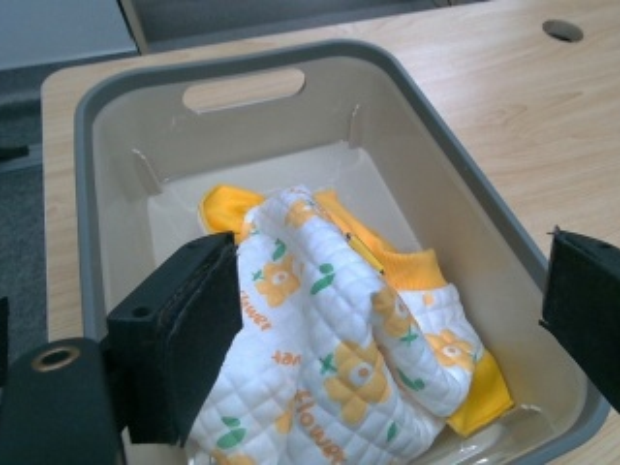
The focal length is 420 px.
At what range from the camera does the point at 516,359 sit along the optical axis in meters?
0.21

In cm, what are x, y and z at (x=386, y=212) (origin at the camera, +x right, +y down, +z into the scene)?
(5.7, -1.5, 30.8)

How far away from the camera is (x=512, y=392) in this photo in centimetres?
21.5

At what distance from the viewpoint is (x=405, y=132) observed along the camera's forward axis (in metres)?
0.28

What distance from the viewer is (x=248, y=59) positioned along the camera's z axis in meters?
0.27

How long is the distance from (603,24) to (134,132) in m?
0.54

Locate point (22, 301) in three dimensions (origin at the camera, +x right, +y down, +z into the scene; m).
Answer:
(-0.609, 0.147, 0.952)

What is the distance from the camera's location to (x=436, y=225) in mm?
262

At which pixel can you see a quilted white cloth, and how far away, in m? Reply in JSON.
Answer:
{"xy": [345, 340], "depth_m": 0.154}

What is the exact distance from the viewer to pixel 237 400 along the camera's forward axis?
18.5 cm

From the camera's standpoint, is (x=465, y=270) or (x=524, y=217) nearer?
(x=465, y=270)

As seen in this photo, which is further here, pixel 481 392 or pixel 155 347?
pixel 481 392

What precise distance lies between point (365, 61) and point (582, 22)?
1.222ft

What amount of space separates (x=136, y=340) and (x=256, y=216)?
0.658ft

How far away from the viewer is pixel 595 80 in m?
0.41

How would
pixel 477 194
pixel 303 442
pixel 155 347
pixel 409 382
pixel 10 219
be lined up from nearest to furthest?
pixel 155 347
pixel 303 442
pixel 409 382
pixel 477 194
pixel 10 219

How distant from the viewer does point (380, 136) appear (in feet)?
1.03

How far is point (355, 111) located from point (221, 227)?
0.14 metres
